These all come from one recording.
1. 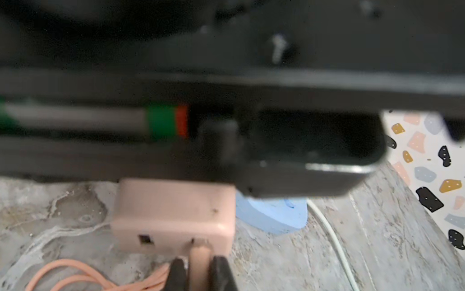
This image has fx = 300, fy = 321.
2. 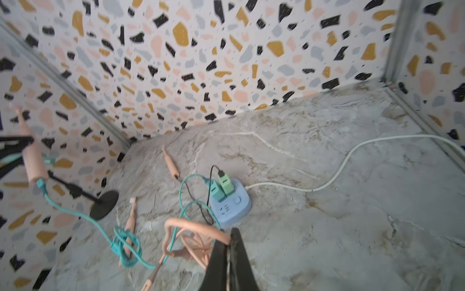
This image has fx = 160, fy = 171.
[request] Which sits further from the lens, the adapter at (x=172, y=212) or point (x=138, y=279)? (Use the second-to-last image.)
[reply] point (x=138, y=279)
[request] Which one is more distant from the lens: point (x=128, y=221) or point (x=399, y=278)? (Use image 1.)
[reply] point (x=399, y=278)
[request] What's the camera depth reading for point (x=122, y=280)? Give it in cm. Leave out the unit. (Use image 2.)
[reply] 42.4
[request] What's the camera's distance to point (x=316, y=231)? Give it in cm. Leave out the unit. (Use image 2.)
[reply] 33.5
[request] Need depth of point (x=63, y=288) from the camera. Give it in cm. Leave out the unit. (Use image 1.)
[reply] 18.7
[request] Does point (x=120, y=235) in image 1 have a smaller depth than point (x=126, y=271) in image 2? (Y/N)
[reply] Y.
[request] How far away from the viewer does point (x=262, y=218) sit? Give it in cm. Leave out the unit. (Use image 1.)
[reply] 30.1
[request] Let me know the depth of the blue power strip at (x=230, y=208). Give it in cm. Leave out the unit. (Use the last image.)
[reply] 40.3
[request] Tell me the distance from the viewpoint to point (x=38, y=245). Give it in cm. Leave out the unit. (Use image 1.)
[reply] 18.4
